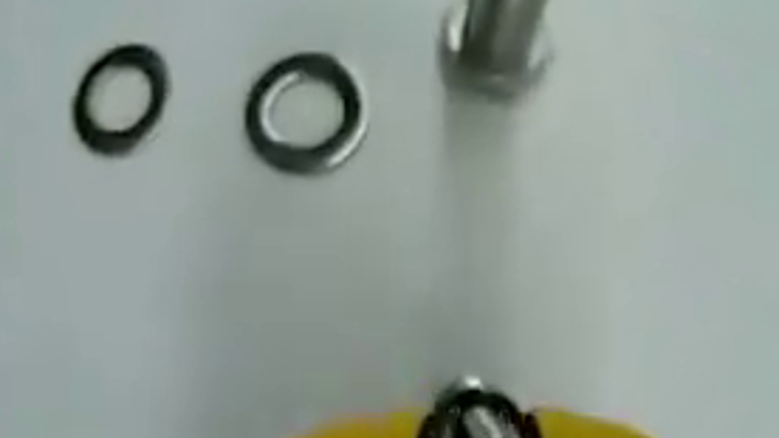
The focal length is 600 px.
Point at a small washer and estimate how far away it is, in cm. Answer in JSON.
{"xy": [317, 69], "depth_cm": 16.7}
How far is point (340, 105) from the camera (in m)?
0.165
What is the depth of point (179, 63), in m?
0.167
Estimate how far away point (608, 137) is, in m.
0.168
